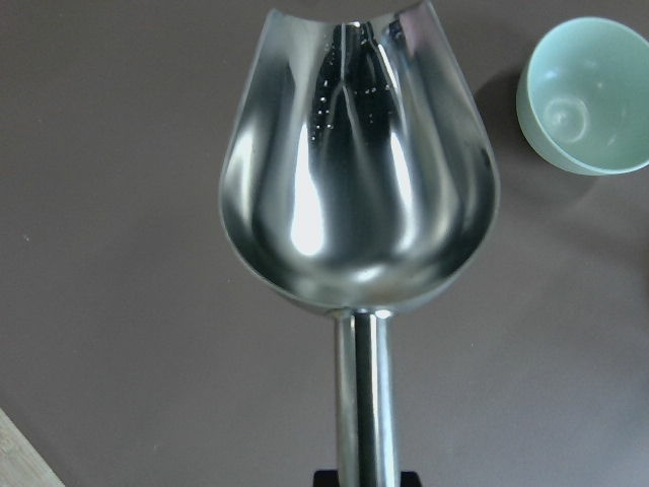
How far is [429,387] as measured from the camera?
381 mm

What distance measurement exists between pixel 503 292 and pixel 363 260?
0.991ft

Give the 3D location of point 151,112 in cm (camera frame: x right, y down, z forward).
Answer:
(-14.6, -10.9, 39.3)

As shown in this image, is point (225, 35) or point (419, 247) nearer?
point (419, 247)

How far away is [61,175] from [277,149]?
0.994ft

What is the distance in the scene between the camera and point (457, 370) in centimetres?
38.6

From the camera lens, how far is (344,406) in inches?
4.21

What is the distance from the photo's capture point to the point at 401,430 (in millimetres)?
373

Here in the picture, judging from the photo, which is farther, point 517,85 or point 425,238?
point 517,85

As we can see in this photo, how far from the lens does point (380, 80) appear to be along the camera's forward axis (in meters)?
0.15

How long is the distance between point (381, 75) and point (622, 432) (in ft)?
1.31

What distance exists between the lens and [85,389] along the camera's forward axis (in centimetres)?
35.2

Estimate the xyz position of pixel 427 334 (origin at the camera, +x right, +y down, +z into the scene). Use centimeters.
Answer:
(8.4, 7.6, 38.7)

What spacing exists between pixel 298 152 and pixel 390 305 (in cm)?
5.6

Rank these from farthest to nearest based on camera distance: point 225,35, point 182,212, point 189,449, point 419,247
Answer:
point 225,35
point 182,212
point 189,449
point 419,247

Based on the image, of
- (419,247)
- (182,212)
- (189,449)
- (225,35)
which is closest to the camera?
(419,247)

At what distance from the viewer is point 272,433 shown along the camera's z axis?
1.186 ft

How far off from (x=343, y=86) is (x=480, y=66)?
0.34 metres

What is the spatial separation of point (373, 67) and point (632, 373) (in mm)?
394

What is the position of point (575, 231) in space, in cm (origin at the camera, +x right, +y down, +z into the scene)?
(22.2, -0.9, 41.7)

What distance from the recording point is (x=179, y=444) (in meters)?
0.35

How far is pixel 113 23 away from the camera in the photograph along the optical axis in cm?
40.2

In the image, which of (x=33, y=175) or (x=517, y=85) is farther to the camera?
(x=517, y=85)
